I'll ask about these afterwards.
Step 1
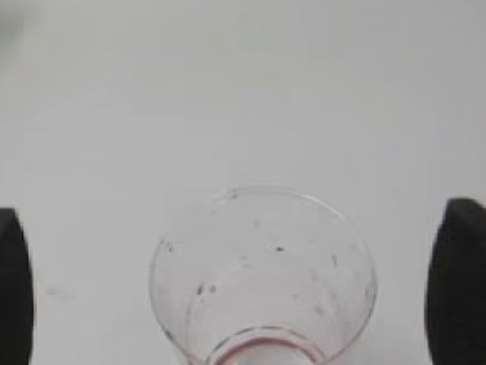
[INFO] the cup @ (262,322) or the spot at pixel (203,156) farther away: the spot at pixel (203,156)
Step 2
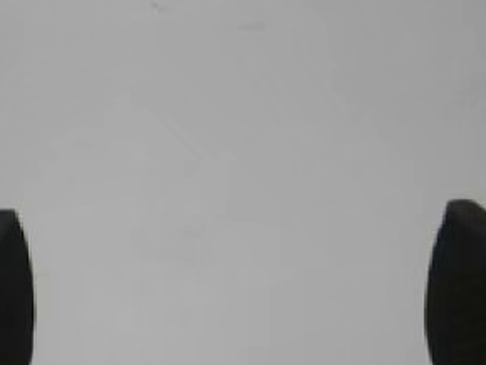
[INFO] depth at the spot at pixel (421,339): 35.6 cm
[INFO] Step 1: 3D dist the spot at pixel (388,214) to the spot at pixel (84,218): 14.5 cm
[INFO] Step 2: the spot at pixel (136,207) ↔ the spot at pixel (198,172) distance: 3.5 cm
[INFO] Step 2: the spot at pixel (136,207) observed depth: 39.6 cm
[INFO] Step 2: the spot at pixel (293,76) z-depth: 43.8 cm
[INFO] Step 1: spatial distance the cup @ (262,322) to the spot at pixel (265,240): 6.3 cm
